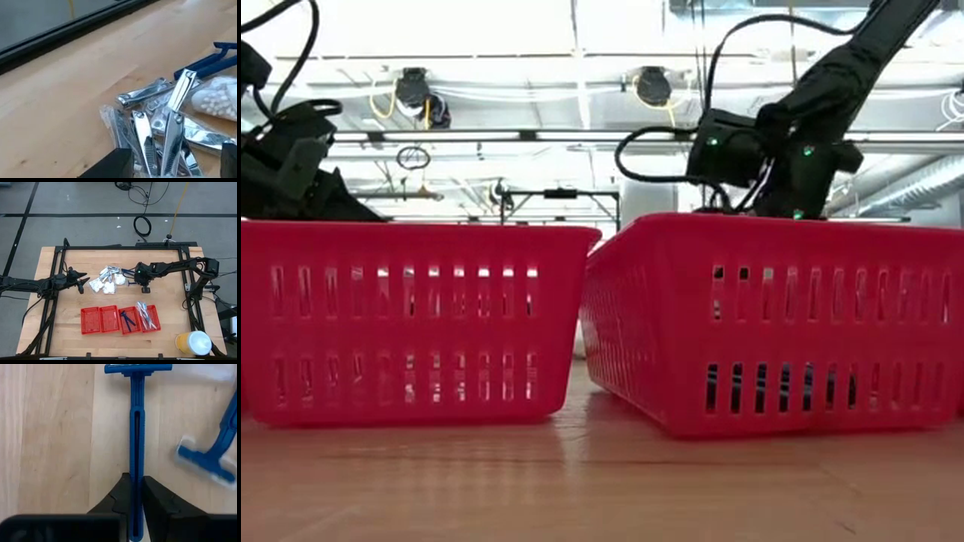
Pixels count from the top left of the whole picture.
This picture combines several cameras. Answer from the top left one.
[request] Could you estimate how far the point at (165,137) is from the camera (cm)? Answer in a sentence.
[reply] Measured from the camera, the point at (165,137) is 24.9 cm away.
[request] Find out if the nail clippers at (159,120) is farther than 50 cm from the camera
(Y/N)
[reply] N
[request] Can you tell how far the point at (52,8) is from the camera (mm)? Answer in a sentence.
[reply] The depth of the point at (52,8) is 2709 mm.
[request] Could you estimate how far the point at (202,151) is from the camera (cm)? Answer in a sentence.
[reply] Seen from the camera, the point at (202,151) lies at a depth of 25.1 cm.
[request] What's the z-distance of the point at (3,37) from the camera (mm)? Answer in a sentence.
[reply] The point at (3,37) sits 2262 mm from the camera.
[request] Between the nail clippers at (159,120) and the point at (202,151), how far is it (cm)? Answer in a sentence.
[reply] The distance from the point at (202,151) to the nail clippers at (159,120) is 4.6 cm.
